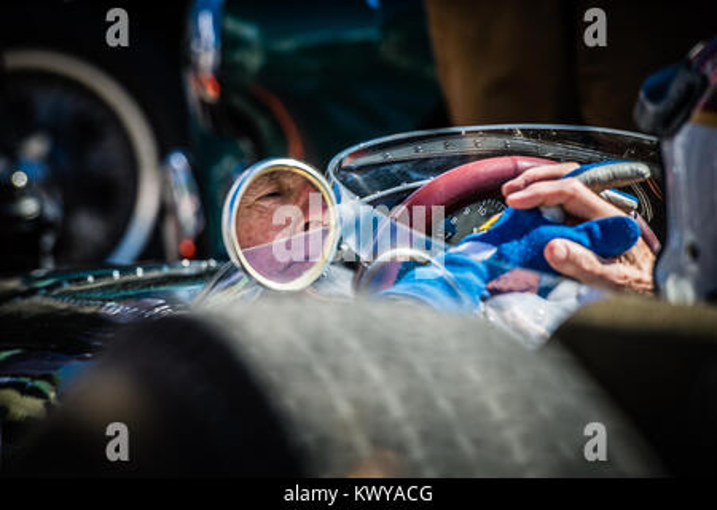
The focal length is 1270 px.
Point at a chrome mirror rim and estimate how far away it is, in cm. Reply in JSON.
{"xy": [235, 211], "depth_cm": 104.0}
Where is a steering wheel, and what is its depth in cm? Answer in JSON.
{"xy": [456, 193], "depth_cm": 107.8}
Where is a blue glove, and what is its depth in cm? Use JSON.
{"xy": [509, 255], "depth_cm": 101.3}
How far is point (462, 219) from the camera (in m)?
1.060
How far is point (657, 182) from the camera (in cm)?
103.5
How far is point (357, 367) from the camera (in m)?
0.870
